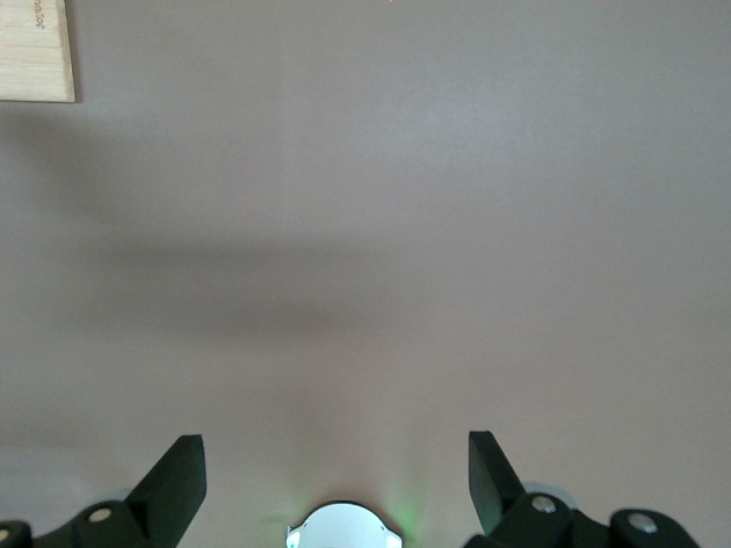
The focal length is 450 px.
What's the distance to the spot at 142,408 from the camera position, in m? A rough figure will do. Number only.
0.70
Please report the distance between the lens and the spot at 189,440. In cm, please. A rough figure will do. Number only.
14
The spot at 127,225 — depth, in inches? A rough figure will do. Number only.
25
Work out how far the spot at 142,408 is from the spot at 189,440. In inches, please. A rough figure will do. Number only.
26
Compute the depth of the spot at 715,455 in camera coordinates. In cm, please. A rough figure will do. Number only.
69
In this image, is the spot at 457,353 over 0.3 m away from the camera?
Yes.
